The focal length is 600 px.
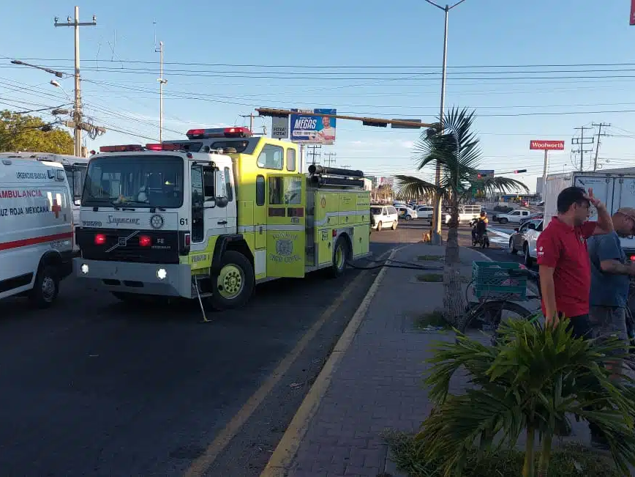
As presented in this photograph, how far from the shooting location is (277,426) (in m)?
5.30

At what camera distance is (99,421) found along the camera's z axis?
205 inches

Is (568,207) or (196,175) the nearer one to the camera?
(568,207)

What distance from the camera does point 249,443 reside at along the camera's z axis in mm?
4912

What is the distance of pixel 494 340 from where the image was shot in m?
4.17

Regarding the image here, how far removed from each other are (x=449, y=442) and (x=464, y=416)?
196mm

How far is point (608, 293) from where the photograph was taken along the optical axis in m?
5.33

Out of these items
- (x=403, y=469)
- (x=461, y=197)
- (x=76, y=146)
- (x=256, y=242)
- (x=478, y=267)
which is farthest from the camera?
(x=76, y=146)

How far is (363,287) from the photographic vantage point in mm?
13458

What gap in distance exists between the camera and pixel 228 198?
399 inches

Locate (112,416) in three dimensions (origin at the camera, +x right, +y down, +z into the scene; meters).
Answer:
(-1.87, 1.62, 5.33)

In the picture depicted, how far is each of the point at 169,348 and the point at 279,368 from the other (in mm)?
1638

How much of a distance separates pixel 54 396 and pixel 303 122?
43960 mm

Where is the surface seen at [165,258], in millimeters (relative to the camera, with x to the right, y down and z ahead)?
(-2319, 301, 8973)

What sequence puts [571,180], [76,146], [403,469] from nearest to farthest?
[403,469], [571,180], [76,146]

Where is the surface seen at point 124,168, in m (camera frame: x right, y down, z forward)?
(-3.10, -1.13, 9.41)

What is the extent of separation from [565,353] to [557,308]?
1.34 meters

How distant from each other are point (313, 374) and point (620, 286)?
129 inches

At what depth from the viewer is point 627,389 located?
3.49 metres

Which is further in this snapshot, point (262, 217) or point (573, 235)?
point (262, 217)

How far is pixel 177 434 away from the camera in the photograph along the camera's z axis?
16.5ft

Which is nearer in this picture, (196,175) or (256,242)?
(196,175)

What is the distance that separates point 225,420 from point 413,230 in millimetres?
35848
